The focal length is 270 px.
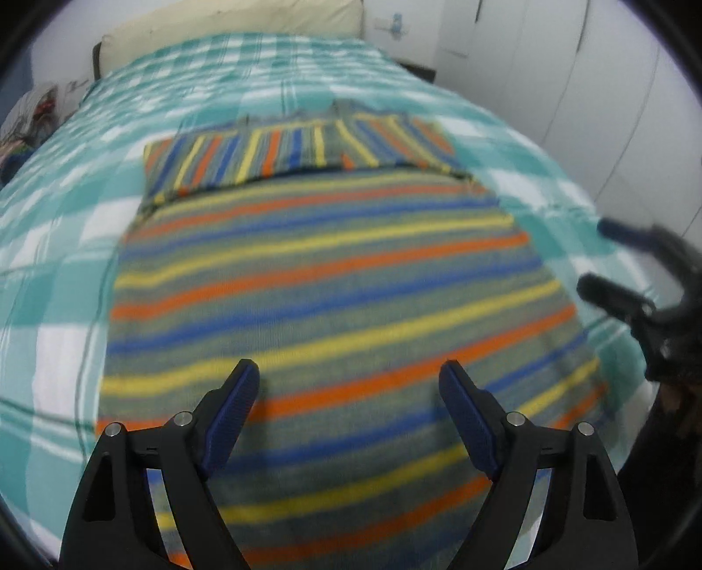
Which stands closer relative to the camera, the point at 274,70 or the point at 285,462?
the point at 285,462

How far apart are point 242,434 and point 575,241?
0.392m

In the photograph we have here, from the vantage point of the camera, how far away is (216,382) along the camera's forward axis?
12.8cm

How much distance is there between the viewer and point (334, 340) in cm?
15.1

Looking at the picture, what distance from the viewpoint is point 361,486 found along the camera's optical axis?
10.6 cm

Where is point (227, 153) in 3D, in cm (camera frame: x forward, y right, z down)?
(26.6, -13.9, -16.2)

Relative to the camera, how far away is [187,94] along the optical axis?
0.508 m

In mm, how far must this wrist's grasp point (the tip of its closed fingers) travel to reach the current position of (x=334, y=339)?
23

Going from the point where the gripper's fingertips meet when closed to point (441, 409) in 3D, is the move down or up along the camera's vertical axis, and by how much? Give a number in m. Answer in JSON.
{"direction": "down", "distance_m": 0.030}

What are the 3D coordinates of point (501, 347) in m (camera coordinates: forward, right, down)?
(0.155, 0.102, 0.037)

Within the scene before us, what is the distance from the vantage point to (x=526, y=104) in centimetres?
89.4

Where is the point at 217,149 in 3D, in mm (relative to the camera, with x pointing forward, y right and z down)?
(271, -157, -173)

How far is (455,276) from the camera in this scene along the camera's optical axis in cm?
18.6

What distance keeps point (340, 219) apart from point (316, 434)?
0.158 meters

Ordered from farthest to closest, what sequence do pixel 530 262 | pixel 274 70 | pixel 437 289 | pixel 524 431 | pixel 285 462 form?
1. pixel 274 70
2. pixel 530 262
3. pixel 437 289
4. pixel 285 462
5. pixel 524 431

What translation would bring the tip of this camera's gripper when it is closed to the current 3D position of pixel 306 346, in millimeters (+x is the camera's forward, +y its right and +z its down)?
(16, -22, -5)

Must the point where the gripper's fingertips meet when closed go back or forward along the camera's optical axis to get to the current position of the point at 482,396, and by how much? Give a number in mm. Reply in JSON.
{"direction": "back", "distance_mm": 45}

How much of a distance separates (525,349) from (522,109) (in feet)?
4.857

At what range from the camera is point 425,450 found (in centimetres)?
11.8

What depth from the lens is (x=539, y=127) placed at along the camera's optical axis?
2.880ft

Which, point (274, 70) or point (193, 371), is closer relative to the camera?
point (193, 371)

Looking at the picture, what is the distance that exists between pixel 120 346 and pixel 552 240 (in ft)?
1.330

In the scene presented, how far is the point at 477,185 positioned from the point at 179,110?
0.576 metres

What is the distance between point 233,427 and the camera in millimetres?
83

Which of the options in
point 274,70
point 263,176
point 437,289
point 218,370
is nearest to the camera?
point 218,370

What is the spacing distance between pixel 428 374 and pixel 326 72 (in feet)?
2.877

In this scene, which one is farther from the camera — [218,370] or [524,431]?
[218,370]
